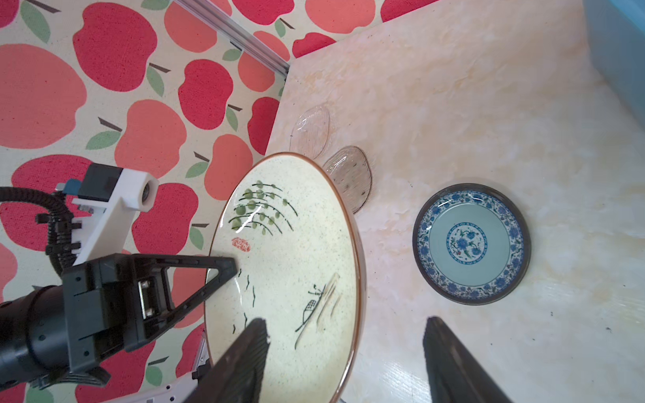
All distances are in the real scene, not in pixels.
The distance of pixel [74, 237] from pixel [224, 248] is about 11.8 cm.
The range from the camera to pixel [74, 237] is 24.4 cm.
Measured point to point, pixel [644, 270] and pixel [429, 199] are 22.8 cm apart.
